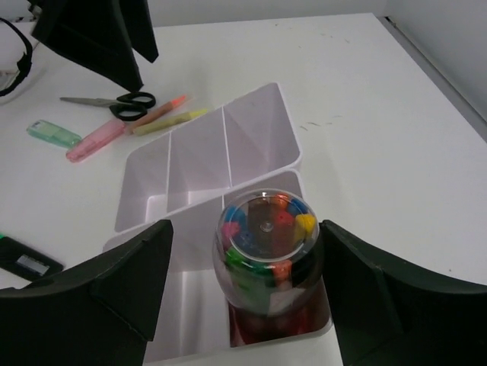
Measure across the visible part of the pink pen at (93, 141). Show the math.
True size ≈ 8.6 cm
Opposite edges: (68, 158), (123, 122)
Apparent size = √((123 − 68)² + (158 − 122)²) = 66 px
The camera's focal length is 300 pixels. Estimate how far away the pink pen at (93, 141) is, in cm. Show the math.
Depth = focal length × true size ÷ apparent size = 300 × 8.6 ÷ 66 = 39.1 cm
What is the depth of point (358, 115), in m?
0.428
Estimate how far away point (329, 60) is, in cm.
52.5
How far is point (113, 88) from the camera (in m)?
0.482
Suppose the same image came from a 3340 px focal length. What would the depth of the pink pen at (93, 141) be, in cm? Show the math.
Depth = focal length × true size ÷ apparent size = 3340 × 8.6 ÷ 66 = 435.2 cm
